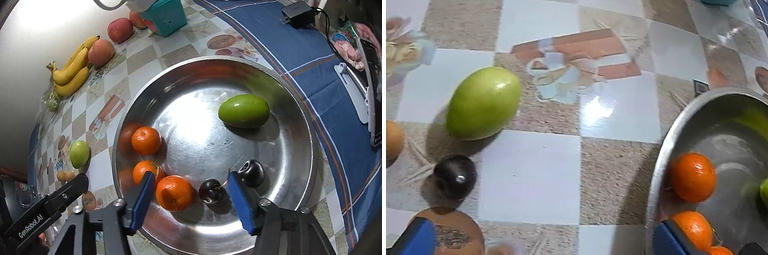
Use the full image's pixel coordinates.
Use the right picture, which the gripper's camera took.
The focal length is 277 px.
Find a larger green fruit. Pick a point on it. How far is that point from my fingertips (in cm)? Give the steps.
Where the fingertips would meet: at (540, 212), depth: about 13.1 cm
Larger green fruit: at (483, 103), depth: about 15.6 cm
Forward = object depth - fingertip depth = 15.6 - 13.1 = 2.5 cm
Right of the fingertips: about -3.3 cm
Down from the fingertips: about -5.6 cm
Straight-line distance = sqrt(forward^2 + right^2 + down^2) = sqrt(2.5^2 + (-3.3)^2 + (-5.6)^2) = 7.0 cm
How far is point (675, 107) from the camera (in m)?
0.215
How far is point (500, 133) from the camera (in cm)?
18.9
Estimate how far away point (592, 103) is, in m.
0.205
